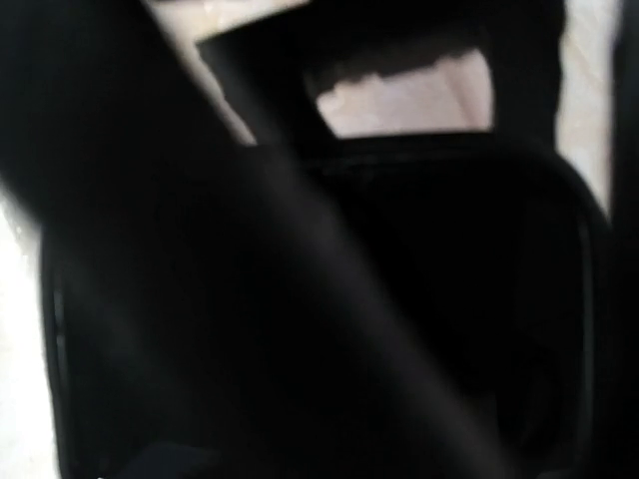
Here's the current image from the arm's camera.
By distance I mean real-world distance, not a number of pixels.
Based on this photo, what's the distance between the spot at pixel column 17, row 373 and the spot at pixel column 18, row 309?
Estimated: 2.5 cm.
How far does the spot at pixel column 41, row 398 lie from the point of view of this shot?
It's 17.4 cm away.
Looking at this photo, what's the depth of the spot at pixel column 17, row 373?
I'd say 17.5 cm.
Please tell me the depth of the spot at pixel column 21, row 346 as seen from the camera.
17.7 cm.
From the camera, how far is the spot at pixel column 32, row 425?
Somewhere near 17.0 cm.
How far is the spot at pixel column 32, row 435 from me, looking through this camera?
17.0 cm from the camera.
